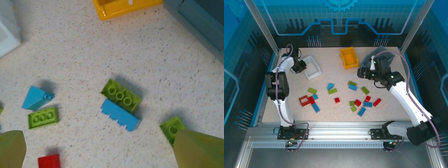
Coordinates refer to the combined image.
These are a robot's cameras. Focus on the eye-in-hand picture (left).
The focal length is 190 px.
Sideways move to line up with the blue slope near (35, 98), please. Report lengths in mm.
Left: 121 mm
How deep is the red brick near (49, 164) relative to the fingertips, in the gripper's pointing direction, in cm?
15.6 cm
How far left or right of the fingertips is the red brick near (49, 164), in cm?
Left: 8.4 cm
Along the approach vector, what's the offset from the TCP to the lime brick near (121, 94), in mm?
207 mm
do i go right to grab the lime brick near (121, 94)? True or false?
True
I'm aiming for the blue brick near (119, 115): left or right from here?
Right
